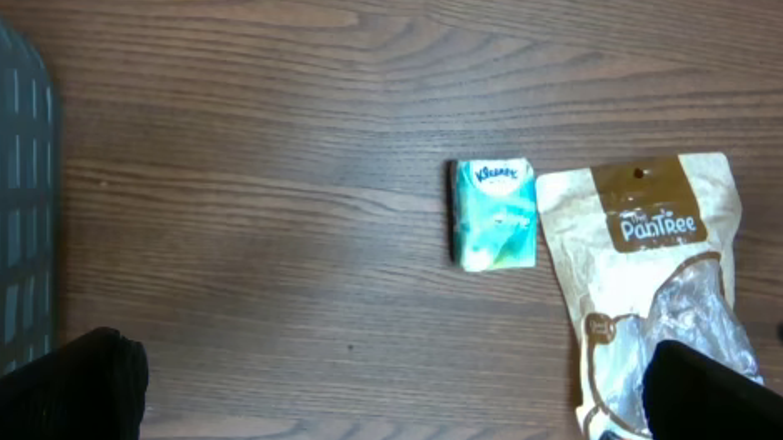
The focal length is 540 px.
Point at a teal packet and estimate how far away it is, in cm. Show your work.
Position in the image: (495, 210)
Edges: (493, 161), (496, 269)
Apparent size = √((496 - 493)² + (269 - 161)²) = 108 px
Physical size ≈ 7.2 cm
Depth = focal length · physical size / apparent size = 540 · 7.2 / 108 = 36.0 cm
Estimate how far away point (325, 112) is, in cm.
37.7
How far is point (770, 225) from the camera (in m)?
0.424
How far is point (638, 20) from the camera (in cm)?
41.3
